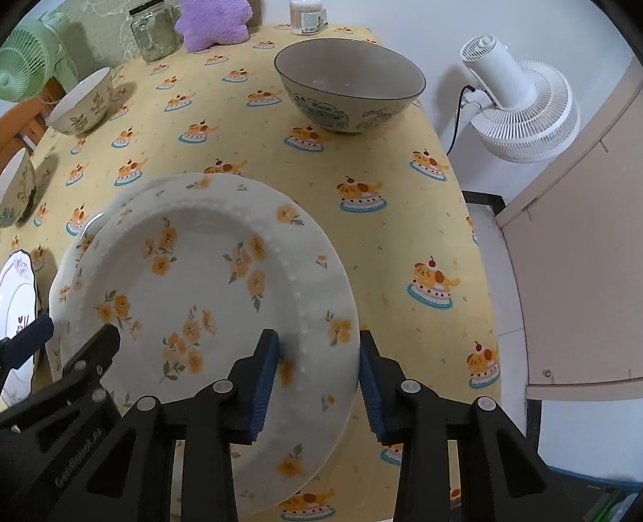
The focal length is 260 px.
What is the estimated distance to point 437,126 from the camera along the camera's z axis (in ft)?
2.118

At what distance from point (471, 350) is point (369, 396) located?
4.83 inches

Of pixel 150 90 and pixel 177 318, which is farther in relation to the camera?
pixel 150 90

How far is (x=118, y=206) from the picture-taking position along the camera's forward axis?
0.147 metres

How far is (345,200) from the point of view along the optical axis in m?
0.196

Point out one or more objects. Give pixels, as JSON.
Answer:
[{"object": "beige cabinet", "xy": [586, 253]}, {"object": "scalloped floral plate", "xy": [71, 273]}, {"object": "white fan", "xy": [523, 107]}]

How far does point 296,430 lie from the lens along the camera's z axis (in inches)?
3.74

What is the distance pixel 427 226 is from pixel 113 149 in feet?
1.160

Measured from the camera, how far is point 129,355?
12.5 cm

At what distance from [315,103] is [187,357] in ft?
0.624

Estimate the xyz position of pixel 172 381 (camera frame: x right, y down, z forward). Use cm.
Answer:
(-9.0, 7.2, 12.5)

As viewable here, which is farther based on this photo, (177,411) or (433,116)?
(433,116)

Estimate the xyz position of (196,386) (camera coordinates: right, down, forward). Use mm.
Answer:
(-72, 73, 125)

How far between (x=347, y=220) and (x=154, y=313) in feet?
0.492

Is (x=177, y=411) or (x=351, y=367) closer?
(x=177, y=411)

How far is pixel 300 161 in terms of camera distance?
0.208 metres

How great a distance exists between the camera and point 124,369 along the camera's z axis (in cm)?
11.9

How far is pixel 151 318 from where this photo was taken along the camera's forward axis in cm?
13.8
